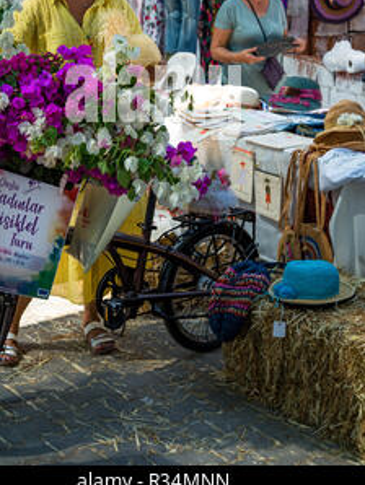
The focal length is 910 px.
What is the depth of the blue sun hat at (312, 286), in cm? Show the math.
Edges: (268, 290), (355, 290)
True size ≈ 37.0 cm
Size in the image = 355 − 268 = 87 px
Distance = focal length × true size / size in the image = 910 × 37.0 / 87 = 387.0 cm
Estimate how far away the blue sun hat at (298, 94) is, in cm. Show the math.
Edges: (269, 100), (321, 100)
True size ≈ 32.4 cm
Size in the image = 321 − 269 = 52 px
Distance = focal length × true size / size in the image = 910 × 32.4 / 52 = 567.0 cm
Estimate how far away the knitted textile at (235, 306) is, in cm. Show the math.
Edges: (264, 263), (218, 341)
True size ≈ 39.6 cm
Size in the image = √((264 − 218)² + (341 − 263)²) = 91 px
Distance = focal length × true size / size in the image = 910 × 39.6 / 91 = 396.0 cm
